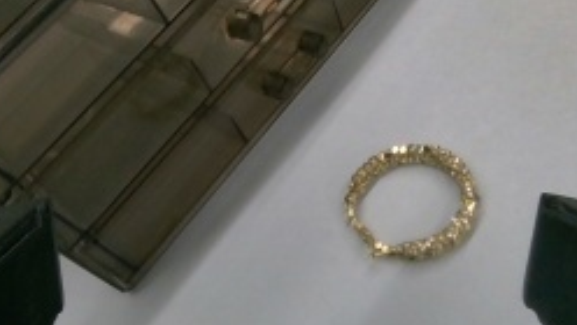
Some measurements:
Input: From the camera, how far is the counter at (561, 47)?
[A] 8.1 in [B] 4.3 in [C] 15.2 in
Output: [A] 8.1 in
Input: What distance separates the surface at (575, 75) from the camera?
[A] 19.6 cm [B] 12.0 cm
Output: [A] 19.6 cm
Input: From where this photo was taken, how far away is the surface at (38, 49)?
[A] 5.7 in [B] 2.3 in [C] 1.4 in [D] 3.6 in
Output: [A] 5.7 in
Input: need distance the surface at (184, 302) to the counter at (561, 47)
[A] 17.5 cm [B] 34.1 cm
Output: [A] 17.5 cm
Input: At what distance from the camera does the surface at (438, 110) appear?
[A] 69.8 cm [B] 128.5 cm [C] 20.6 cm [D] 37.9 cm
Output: [C] 20.6 cm
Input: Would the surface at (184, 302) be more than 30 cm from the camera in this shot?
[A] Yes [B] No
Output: [B] No
